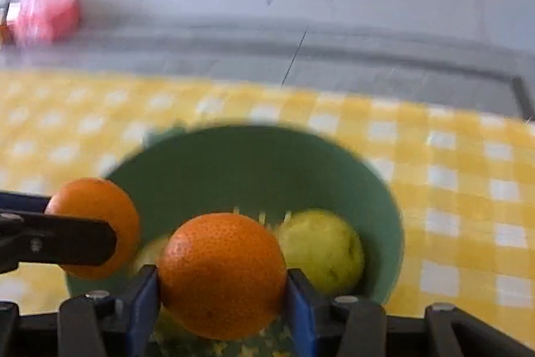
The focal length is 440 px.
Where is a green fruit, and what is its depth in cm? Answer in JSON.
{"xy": [316, 243], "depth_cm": 25.5}
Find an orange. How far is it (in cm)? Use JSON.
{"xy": [221, 266], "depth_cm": 12.1}
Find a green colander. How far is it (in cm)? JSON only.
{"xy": [260, 171], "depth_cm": 32.8}
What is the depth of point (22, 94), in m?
0.578
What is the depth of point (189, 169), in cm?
32.7
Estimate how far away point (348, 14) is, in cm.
150.2
